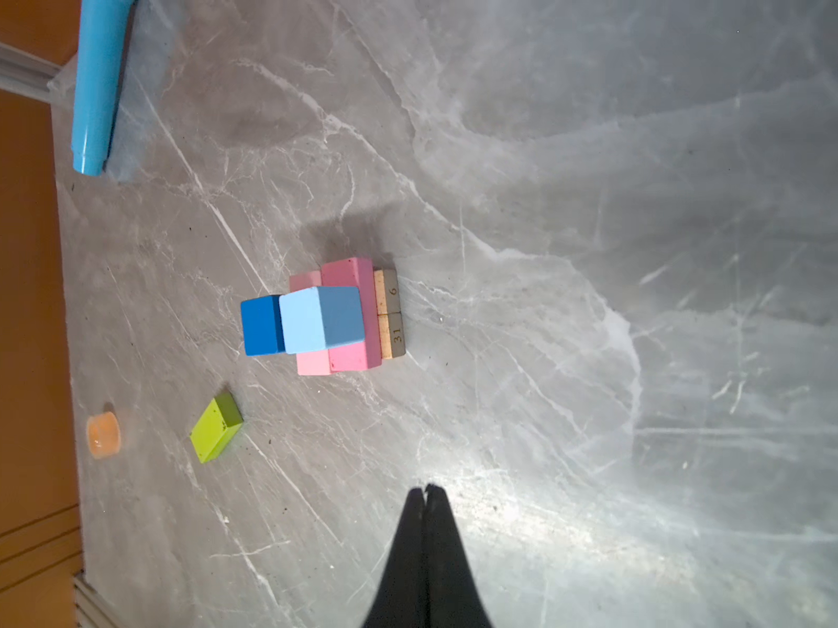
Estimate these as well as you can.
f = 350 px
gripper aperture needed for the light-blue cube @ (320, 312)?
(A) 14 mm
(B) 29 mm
(B) 29 mm
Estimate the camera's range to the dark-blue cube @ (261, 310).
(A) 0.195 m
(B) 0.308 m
(A) 0.195 m
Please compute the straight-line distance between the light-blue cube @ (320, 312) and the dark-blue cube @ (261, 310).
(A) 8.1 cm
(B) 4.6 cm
(B) 4.6 cm
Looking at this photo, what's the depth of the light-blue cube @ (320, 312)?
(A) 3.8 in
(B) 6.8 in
(B) 6.8 in
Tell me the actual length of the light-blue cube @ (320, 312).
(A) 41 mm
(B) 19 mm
(A) 41 mm
